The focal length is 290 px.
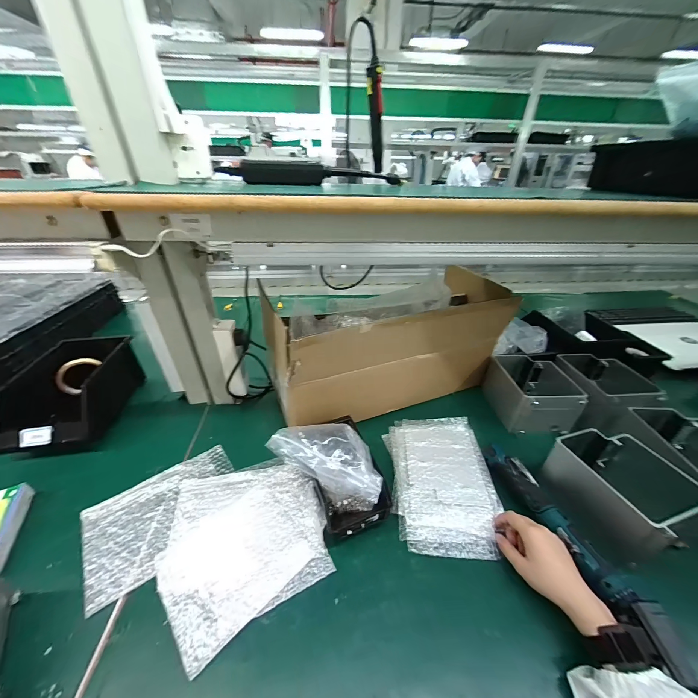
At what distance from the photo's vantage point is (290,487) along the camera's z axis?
0.49 meters

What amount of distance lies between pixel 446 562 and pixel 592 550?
0.20 m

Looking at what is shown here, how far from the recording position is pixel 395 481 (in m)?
0.51

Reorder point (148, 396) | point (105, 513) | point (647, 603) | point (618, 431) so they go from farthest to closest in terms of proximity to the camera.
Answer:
1. point (148, 396)
2. point (618, 431)
3. point (105, 513)
4. point (647, 603)

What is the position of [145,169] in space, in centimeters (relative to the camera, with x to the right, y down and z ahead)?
(-29.7, -26.1, 42.7)

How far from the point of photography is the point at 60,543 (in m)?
0.44

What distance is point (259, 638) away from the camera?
1.159ft

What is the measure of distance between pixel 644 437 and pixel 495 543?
34.6cm

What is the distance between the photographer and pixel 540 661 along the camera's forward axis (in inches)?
13.32

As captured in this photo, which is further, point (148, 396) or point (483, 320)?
point (148, 396)

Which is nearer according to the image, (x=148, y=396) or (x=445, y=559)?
(x=445, y=559)

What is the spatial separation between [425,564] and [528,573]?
133 mm

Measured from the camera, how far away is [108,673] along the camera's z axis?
12.71 inches

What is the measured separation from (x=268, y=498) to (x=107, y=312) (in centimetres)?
92.6

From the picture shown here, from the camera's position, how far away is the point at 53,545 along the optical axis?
438 mm

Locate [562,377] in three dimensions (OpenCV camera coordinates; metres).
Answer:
(0.473, 0.063, 0.650)

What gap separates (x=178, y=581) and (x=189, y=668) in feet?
0.29

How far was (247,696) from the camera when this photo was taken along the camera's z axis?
0.33 meters

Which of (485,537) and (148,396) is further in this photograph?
(148,396)

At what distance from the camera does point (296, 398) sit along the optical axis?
52.8cm

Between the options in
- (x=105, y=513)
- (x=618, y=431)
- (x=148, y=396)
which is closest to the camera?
(x=105, y=513)

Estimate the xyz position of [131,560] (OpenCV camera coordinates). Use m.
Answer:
(-0.304, 0.295, 0.409)

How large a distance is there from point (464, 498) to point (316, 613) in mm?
270
